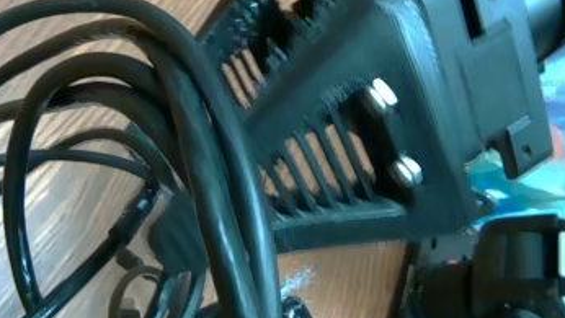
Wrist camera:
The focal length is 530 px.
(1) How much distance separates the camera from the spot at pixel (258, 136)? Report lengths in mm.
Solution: 120
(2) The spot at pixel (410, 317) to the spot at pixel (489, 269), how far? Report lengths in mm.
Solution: 103
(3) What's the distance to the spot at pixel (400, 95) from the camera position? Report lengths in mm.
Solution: 119
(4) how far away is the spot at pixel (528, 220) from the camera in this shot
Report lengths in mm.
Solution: 397
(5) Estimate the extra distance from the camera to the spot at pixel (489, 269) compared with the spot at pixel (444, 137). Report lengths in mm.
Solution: 272
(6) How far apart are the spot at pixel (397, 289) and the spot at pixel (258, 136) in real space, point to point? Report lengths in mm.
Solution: 432
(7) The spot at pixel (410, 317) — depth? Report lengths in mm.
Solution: 471
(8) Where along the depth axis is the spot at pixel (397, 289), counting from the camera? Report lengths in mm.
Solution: 516
